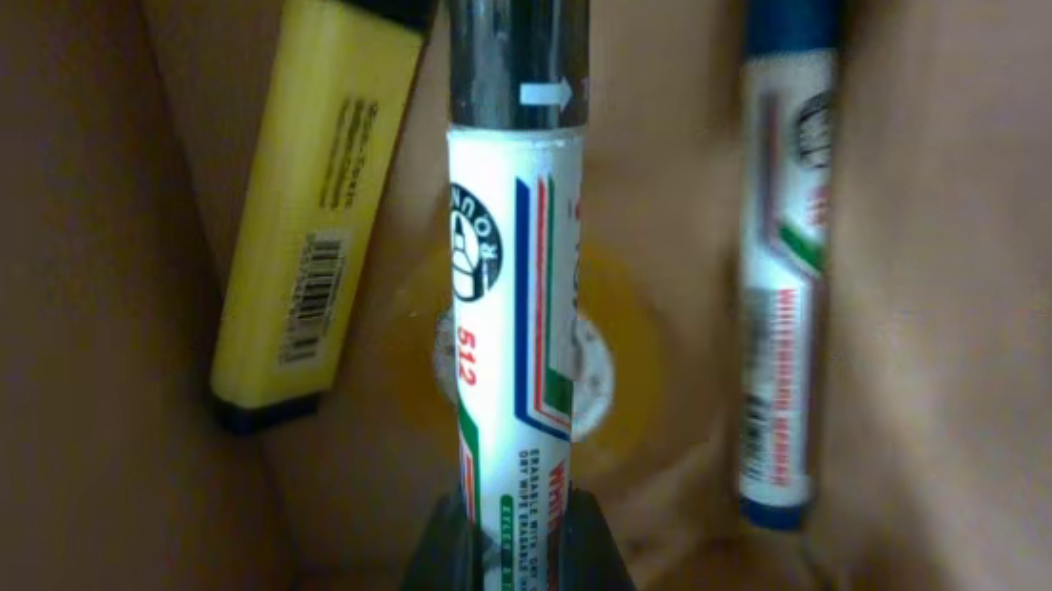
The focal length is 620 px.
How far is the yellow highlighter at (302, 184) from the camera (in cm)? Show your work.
True size ≈ 2.5 cm
Edges: (250, 171), (379, 204)
Size in pixels = √((379 - 250)² + (204 - 171)²) = 133 px
Depth = focal length · true size / size in pixels = 620 · 2.5 / 133 = 11.7 cm
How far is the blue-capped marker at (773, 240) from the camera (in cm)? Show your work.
True size ≈ 1.6 cm
Edges: (741, 240), (826, 242)
Size in pixels = √((826 - 741)² + (242 - 240)²) = 85 px
Depth = focal length · true size / size in pixels = 620 · 1.6 / 85 = 11.7 cm
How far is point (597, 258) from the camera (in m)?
0.138
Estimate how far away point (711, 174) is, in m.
0.132
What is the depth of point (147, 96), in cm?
12.4
